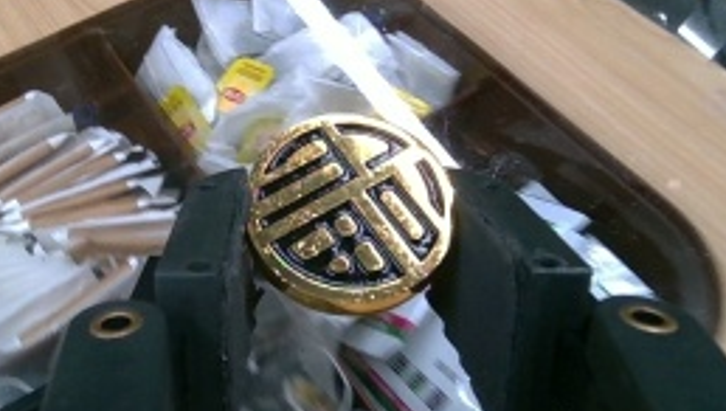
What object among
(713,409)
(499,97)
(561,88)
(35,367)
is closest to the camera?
(713,409)

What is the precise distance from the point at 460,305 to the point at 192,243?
0.130ft

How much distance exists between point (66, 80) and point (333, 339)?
172 mm

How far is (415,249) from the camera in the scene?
3.62 inches

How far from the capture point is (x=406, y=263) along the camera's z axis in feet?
0.298

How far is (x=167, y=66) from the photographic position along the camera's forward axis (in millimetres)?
269

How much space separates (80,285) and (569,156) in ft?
0.629

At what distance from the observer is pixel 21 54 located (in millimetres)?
251

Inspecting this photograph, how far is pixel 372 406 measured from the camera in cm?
19.4

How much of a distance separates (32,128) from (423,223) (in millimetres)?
221

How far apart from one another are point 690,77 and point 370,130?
0.311 meters

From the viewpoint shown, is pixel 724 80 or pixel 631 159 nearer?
pixel 631 159

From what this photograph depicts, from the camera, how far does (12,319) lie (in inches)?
7.74

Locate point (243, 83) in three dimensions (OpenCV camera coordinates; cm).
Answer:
(-5.4, -5.5, 26.7)

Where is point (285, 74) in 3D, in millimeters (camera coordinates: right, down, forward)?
(-33, -56, 258)

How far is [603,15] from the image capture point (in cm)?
37.6

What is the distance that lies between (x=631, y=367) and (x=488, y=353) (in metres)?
0.022

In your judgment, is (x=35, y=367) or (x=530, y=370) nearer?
(x=530, y=370)

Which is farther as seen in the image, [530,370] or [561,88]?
[561,88]

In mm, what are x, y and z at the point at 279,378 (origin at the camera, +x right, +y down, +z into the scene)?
(-26, 54, 192)

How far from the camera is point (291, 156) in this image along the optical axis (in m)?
0.100

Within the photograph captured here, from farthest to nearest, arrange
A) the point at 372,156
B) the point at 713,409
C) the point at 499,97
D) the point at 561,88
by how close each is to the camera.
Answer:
1. the point at 561,88
2. the point at 499,97
3. the point at 372,156
4. the point at 713,409

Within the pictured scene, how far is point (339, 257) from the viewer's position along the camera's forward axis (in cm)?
9.0
